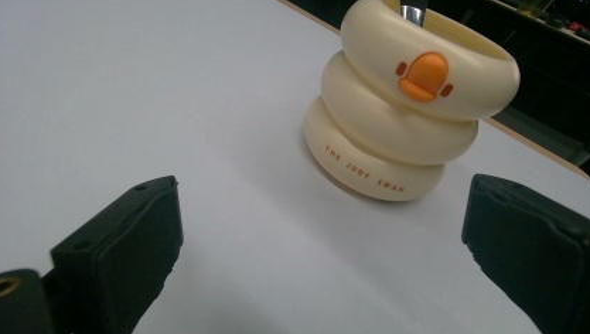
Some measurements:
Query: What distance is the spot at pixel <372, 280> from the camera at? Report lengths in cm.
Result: 15.5
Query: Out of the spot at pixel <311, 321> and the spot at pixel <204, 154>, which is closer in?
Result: spot at pixel <311, 321>
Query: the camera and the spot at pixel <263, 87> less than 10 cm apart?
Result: No.
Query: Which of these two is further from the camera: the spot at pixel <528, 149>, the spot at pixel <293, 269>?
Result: spot at pixel <528, 149>
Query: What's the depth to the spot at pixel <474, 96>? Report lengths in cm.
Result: 14.5
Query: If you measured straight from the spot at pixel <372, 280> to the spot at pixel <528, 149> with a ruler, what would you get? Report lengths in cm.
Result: 33.0
